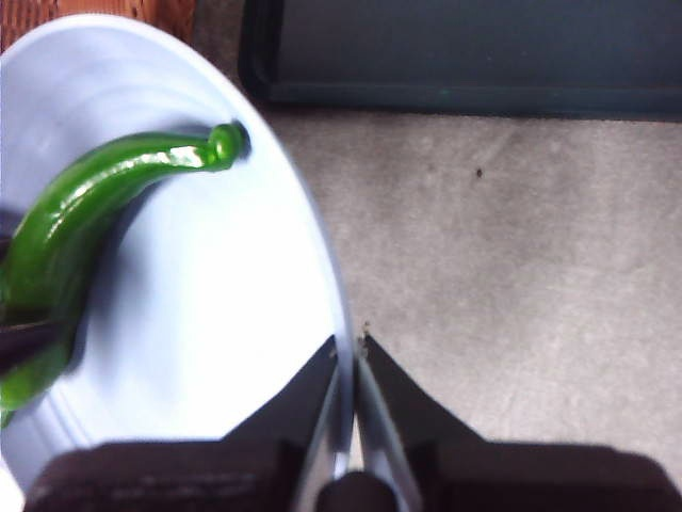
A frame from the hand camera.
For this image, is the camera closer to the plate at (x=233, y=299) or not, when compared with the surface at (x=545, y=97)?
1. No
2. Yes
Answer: 2.
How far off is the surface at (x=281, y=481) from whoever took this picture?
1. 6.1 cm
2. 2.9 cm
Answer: 1.
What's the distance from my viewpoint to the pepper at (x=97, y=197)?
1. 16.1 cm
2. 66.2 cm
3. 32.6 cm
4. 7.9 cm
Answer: 1.
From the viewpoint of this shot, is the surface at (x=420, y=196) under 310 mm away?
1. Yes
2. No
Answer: 1.
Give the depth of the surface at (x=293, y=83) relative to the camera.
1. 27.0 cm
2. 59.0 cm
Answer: 1.
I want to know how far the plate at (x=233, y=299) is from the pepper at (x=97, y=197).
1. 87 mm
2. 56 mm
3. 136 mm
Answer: 2.
